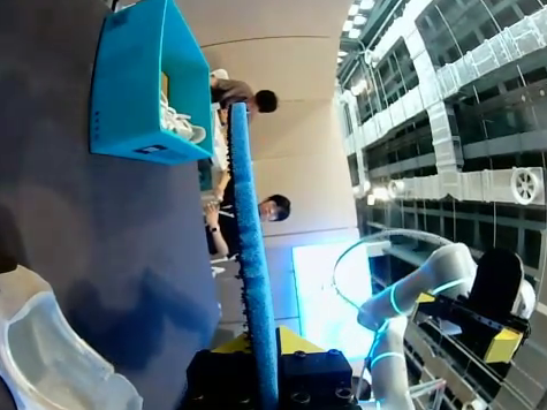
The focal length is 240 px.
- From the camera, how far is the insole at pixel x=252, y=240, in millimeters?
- 73 mm.
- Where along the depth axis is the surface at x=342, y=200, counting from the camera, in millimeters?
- 2401 mm.
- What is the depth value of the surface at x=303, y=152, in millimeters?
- 2471 mm.
